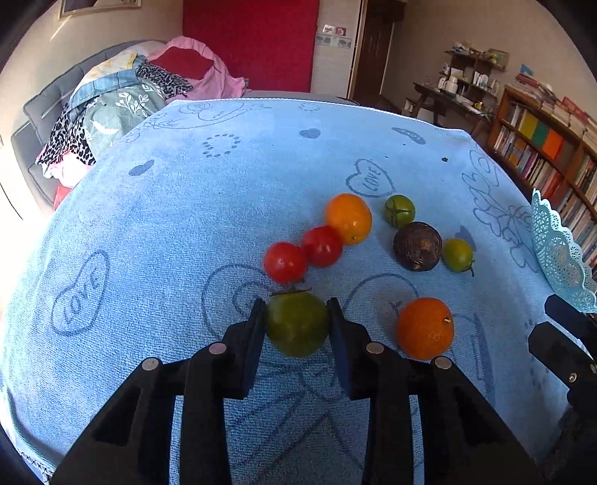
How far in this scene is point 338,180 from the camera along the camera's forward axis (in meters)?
0.232

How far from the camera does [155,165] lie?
0.225 meters

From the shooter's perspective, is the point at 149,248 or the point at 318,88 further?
the point at 318,88

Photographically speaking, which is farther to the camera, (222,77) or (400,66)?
(400,66)

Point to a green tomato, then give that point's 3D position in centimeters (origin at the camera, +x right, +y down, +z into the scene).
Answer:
(297, 324), at (0.0, 3.5, 9.9)

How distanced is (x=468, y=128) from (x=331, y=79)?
1.926 meters

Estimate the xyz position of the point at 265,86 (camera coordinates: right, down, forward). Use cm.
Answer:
(-39.0, -202.3, 238.2)

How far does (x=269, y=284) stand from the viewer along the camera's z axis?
0.146 m

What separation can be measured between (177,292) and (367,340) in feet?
0.380

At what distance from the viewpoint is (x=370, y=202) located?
0.213 m

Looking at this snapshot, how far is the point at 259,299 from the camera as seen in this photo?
0.375 ft

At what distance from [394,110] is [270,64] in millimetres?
2369

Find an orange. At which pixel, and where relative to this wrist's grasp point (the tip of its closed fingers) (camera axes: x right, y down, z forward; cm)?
(424, 327), offset (7.0, 1.0, -2.5)

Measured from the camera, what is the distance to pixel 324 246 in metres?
0.147

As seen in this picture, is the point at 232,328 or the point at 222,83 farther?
the point at 222,83

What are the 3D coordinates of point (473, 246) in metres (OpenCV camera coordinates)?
(0.187, 0.000, 0.191)

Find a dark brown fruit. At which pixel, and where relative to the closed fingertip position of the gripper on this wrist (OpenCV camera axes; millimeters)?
(417,245), offset (90, -35, 23)

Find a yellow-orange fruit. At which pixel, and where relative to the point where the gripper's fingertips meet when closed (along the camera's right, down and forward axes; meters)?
(349,218), offset (0.038, -0.054, 0.029)

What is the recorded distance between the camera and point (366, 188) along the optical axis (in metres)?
0.228

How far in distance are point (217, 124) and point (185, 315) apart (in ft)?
0.982

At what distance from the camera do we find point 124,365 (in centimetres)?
9.4
